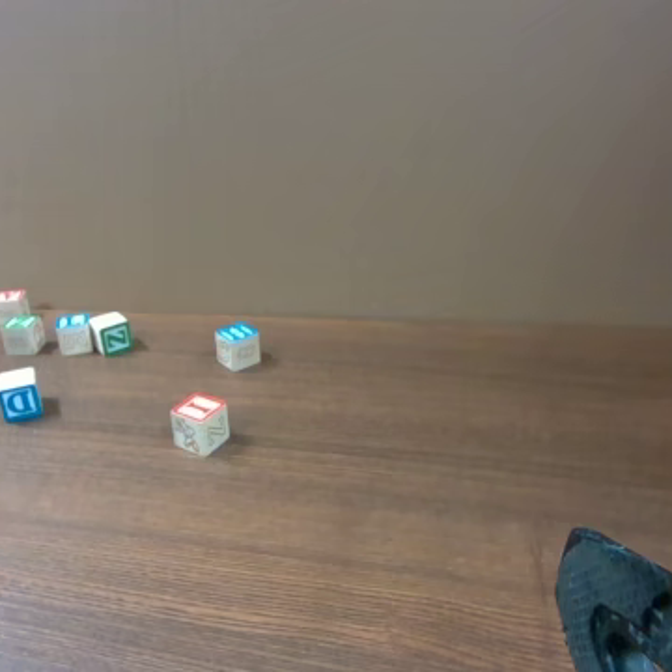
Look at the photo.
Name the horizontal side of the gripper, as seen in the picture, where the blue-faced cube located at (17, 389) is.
Left
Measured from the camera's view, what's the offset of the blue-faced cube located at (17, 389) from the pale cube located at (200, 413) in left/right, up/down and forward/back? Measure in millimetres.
151 millimetres to the left, 12 millimetres up and 51 millimetres forward
